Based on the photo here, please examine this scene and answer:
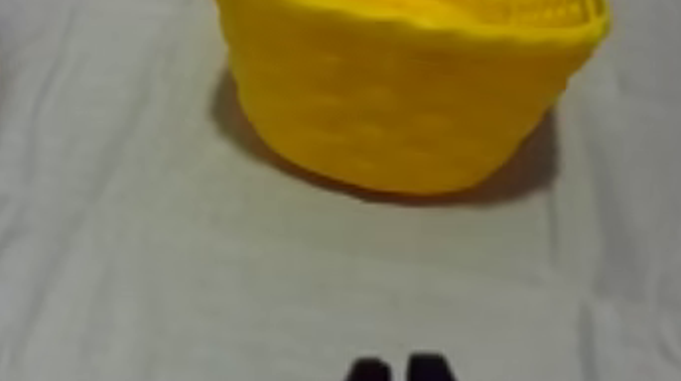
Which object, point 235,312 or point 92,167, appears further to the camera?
point 92,167

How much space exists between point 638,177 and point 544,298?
0.118 metres

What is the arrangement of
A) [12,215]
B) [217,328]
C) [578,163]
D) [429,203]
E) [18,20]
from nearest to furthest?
[217,328], [12,215], [429,203], [578,163], [18,20]

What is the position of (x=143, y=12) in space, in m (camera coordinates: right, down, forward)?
(-0.124, -0.112, 0.466)

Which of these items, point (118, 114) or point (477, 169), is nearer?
point (477, 169)

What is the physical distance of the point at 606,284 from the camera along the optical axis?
13.87 inches

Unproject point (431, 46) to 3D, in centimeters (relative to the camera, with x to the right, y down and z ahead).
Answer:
(3.5, -5.7, 30.0)

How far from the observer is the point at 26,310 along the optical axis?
30.4 cm

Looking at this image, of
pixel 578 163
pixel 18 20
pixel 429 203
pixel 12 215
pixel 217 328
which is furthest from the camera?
pixel 18 20

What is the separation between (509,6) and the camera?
47.2 cm

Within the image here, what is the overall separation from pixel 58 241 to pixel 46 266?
1.6 cm

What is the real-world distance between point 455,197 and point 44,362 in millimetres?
210

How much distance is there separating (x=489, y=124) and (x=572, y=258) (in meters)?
0.082

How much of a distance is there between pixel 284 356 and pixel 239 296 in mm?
35

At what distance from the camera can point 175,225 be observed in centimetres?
34.8

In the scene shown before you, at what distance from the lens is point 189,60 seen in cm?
43.7

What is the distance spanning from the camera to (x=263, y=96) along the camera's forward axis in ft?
1.156

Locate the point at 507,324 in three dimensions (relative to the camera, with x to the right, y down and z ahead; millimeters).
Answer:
(73, 59, 329)

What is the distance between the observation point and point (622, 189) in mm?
404

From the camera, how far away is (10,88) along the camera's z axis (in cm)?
40.4

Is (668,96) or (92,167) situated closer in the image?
(92,167)

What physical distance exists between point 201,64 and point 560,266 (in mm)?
228

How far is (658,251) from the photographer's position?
1.226ft
